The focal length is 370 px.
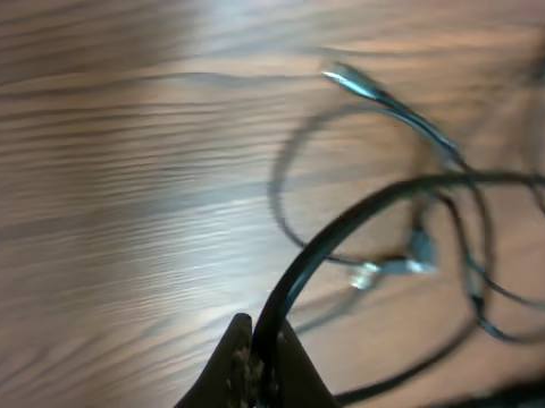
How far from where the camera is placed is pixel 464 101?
0.23 metres

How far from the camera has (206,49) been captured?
0.599ft

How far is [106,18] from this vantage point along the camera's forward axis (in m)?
0.17

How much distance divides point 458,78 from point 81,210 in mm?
234

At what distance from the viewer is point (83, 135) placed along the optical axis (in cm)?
18.7

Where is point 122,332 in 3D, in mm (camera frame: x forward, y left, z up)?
(250, 103, -88)

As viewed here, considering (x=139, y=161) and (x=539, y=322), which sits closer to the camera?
(x=139, y=161)

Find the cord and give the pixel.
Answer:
[358, 221]

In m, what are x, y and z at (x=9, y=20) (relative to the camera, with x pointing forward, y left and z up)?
(0.158, 0.115, 0.080)

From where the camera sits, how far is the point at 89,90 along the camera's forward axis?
178 millimetres

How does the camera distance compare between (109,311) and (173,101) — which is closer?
(173,101)

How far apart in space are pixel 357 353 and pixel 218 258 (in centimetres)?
16.4

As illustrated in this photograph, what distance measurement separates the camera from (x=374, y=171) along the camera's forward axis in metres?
0.24

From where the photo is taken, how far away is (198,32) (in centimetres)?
17.8

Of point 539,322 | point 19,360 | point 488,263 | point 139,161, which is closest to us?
point 139,161

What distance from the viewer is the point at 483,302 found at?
0.33m

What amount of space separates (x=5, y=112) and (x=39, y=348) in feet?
0.52

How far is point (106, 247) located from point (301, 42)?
161mm
